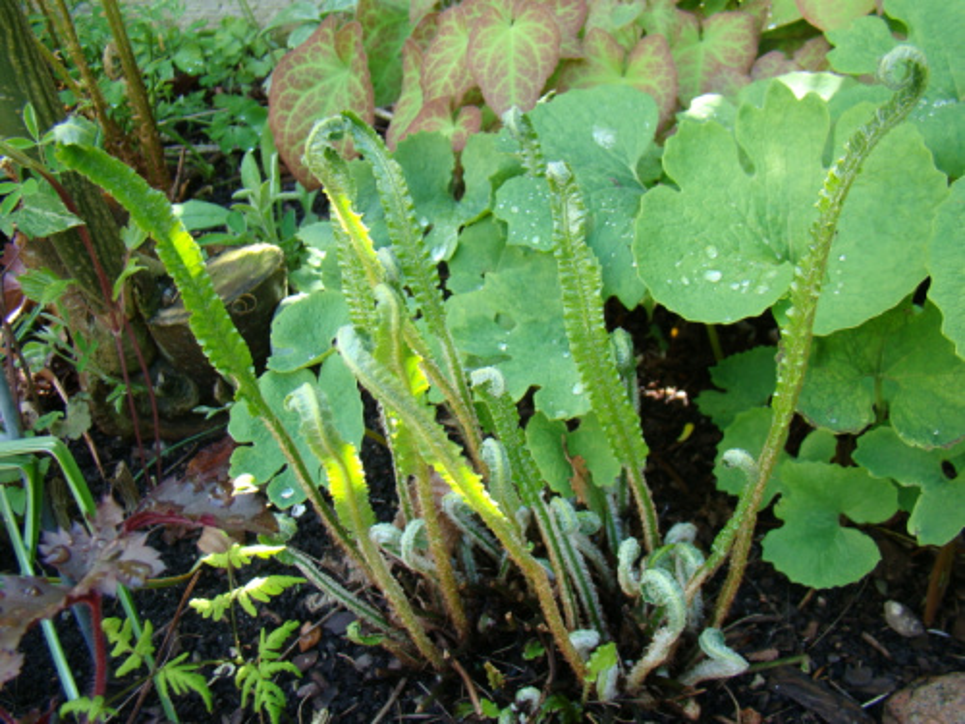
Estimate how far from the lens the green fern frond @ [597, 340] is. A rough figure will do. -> 53 centimeters
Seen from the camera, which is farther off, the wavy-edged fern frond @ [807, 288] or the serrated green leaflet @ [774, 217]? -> The serrated green leaflet
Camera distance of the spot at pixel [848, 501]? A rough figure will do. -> 61 centimeters
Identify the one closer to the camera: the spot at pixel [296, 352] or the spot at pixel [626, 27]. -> The spot at pixel [296, 352]
